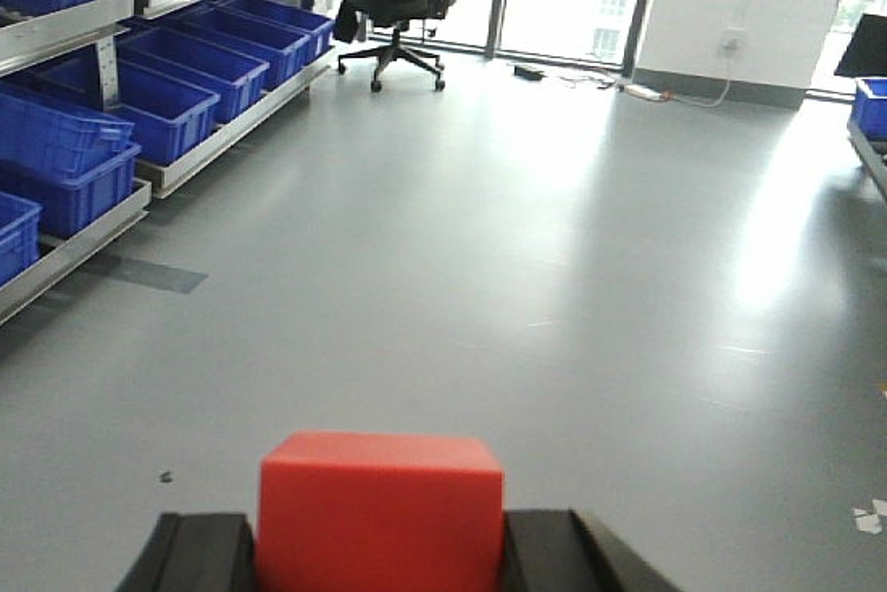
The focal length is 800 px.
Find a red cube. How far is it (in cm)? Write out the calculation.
Pixel: (379, 529)
Edge pixels: (255, 563), (498, 577)
Apparent size = √((498 - 255)² + (577 - 563)²) = 243 px
Physical size ≈ 3.3 cm
Distance = focal length · physical size / apparent size = 800 · 3.3 / 243 = 10.9 cm
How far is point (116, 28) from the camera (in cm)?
208.1
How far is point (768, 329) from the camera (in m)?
2.26
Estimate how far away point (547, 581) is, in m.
0.10
